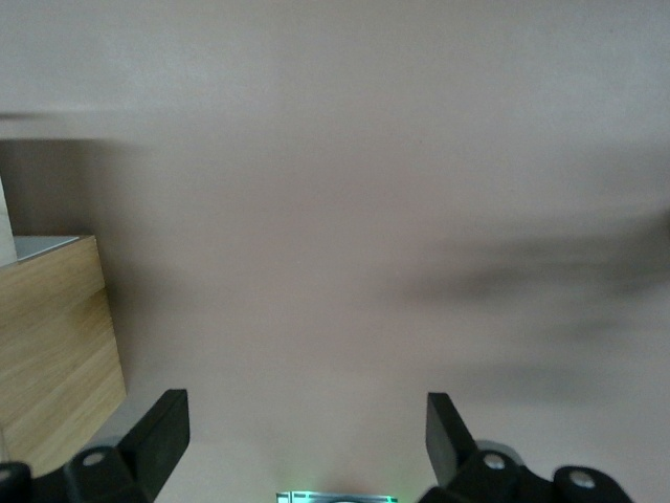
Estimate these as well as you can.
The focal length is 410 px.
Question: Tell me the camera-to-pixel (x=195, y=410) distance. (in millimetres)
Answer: 614

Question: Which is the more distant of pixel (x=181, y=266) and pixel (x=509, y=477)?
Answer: pixel (x=181, y=266)

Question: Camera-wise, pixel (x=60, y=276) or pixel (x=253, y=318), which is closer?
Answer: pixel (x=60, y=276)

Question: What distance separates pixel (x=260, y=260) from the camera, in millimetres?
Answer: 536

